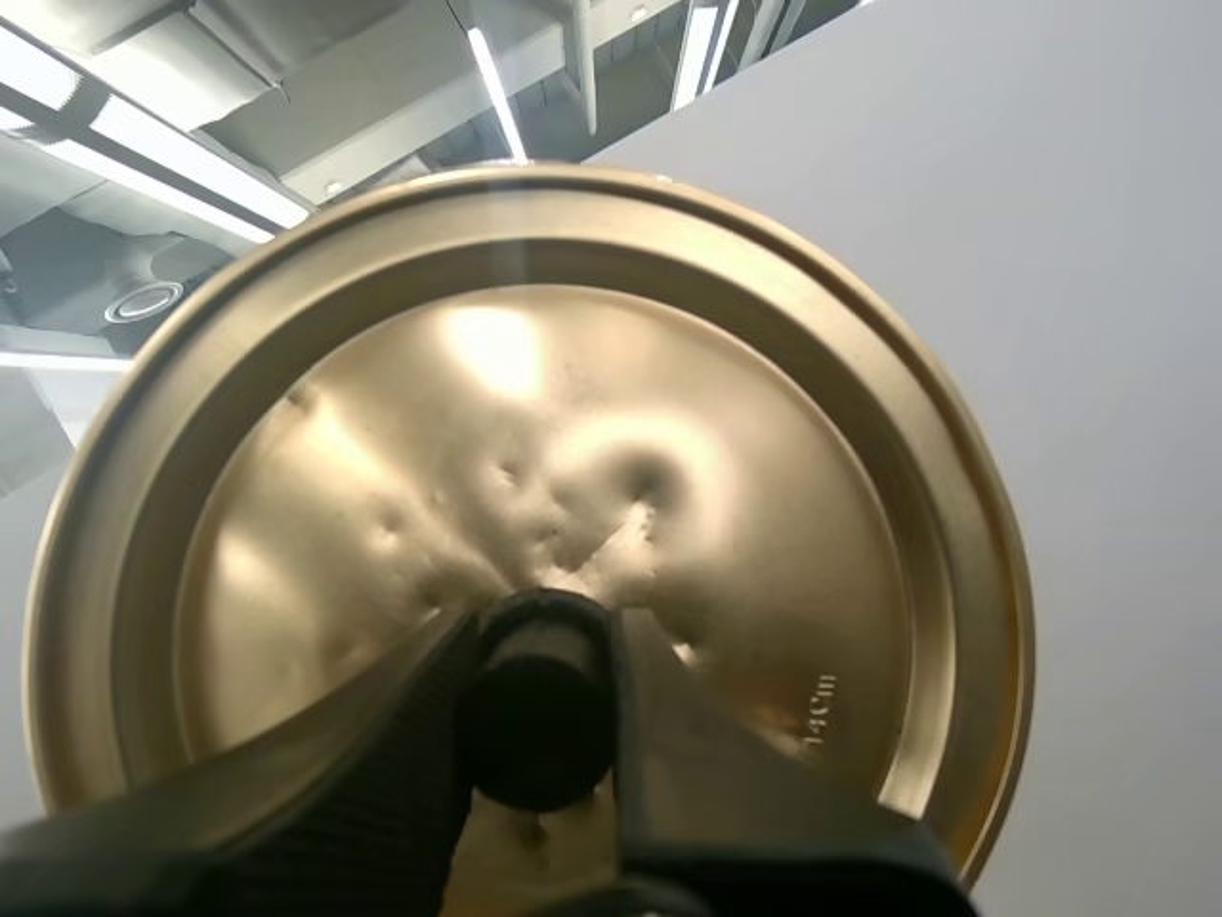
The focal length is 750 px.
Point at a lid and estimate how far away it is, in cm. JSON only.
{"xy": [485, 383], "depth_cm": 14.1}
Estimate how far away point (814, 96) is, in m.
0.30
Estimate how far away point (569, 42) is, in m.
2.11
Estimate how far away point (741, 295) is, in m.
0.14
